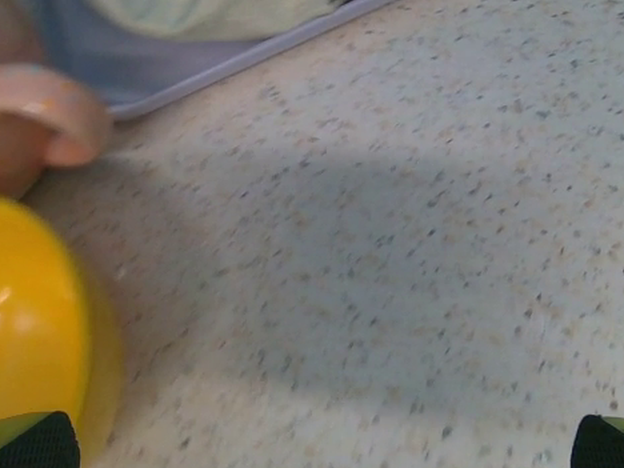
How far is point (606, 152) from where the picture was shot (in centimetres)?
19.1

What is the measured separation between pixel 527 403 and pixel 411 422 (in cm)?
3.8

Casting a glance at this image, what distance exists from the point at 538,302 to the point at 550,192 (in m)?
0.04

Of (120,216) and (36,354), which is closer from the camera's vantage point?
(36,354)

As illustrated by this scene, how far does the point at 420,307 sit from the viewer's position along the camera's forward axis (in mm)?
184

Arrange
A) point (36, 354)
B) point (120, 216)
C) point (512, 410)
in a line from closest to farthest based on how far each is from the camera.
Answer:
point (512, 410), point (36, 354), point (120, 216)

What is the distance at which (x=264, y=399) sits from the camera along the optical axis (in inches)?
7.18

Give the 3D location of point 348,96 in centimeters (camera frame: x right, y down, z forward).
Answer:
(1.5, -5.7, 21.7)

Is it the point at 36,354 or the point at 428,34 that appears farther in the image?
the point at 428,34

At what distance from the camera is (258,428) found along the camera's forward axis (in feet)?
0.59

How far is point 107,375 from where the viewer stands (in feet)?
0.49

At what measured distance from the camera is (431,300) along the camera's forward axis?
18.4cm

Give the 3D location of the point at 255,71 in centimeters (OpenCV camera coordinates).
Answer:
(-2.5, -7.1, 22.9)

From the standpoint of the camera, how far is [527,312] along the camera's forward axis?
0.18 metres

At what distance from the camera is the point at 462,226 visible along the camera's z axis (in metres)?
0.19

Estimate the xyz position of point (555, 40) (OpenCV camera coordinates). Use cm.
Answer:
(9.8, -7.8, 20.9)

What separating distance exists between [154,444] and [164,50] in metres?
0.17

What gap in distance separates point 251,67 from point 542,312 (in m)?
0.15

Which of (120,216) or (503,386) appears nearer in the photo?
(503,386)

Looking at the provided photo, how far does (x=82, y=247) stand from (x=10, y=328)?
4.2 centimetres

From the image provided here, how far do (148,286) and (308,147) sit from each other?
0.08m

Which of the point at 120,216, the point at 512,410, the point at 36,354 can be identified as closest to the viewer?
the point at 512,410

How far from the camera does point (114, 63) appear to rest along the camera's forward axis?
9.34 inches
